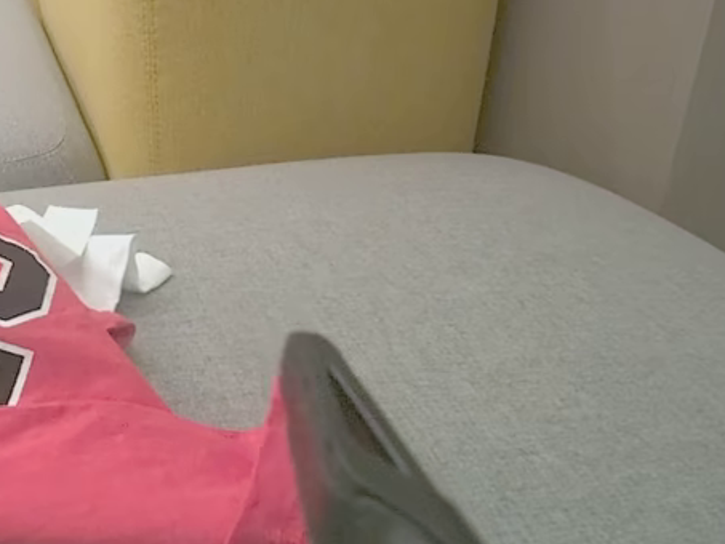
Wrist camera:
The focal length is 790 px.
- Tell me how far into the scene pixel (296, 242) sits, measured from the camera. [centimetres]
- ~41.0 centimetres
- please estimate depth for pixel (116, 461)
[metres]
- ~0.215 metres
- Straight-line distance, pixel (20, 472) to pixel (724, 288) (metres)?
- ~0.337 metres
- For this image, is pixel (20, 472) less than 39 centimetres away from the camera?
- yes
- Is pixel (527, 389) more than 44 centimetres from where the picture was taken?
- no
